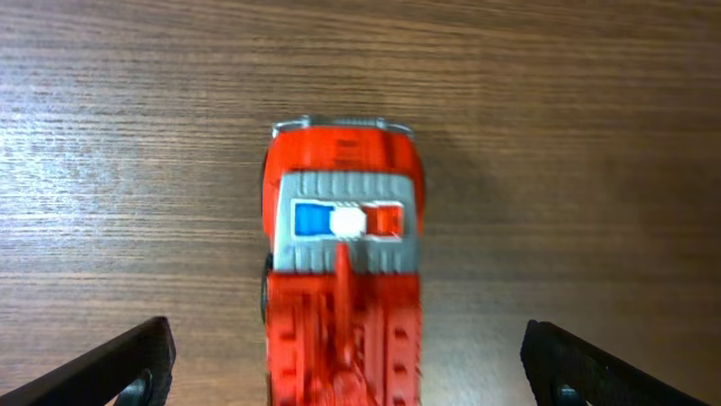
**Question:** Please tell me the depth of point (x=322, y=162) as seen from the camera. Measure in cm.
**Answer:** 10.7 centimetres.

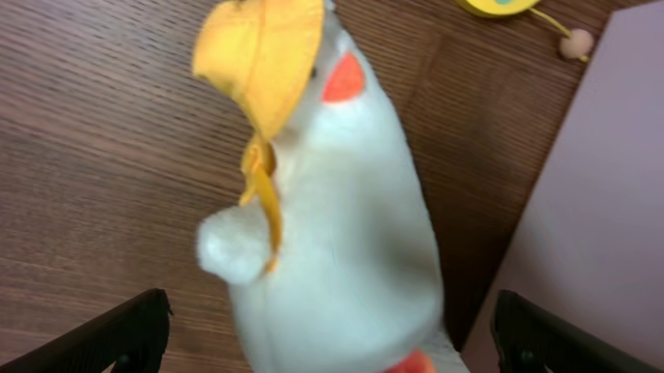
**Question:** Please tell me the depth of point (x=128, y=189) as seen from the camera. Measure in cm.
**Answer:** 14.7 centimetres.

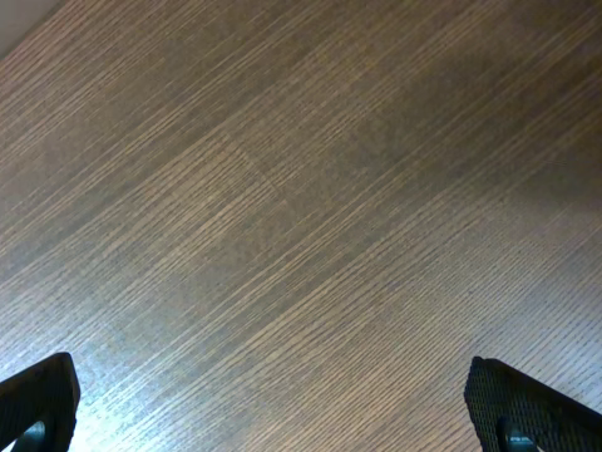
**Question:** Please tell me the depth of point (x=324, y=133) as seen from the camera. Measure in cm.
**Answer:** 25.6 centimetres.

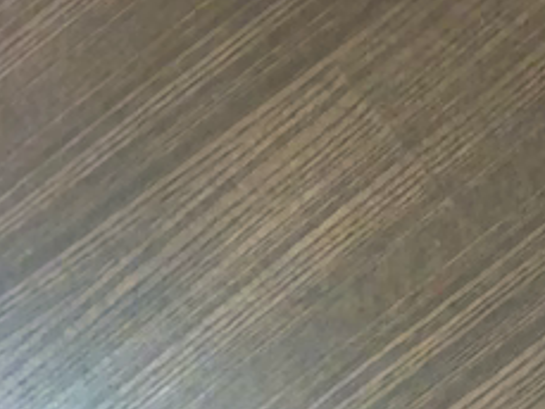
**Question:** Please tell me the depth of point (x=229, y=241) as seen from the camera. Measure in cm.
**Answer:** 27.0 centimetres.

